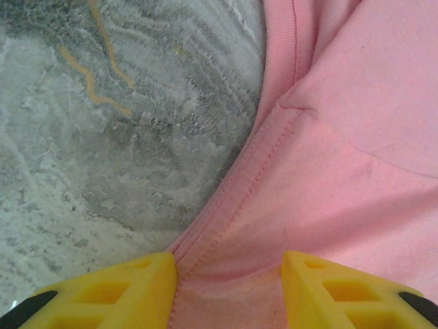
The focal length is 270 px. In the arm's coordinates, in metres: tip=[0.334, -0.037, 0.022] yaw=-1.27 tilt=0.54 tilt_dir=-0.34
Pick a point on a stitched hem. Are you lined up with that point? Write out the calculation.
Stitched hem: at (239, 206)
Where the gripper would land: (219, 259)
Error right in the picture ≈ 0.007 m
Error up in the picture ≈ 0.020 m
Picture right, in the arm's axes = (cos(yaw), sin(yaw)) = (cos(-1.27), sin(-1.27)) = (0.296, -0.955)
Picture up, in the arm's axes = (-sin(yaw), cos(yaw)) = (0.955, 0.296)
Move = error right × picture right + error up × picture up = 0.007 × (0.296, -0.955) + 0.020 × (0.955, 0.296) = (0.021, -0.001) m
Target = tip + move = (0.334, -0.037) + (0.021, -0.001) = (0.355, -0.038) m
Distance to move = √(0.021² + (-0.001)²) = 0.021 m
Lined up (within 0.02 m)? 0.021 ≥ 0.02, so no
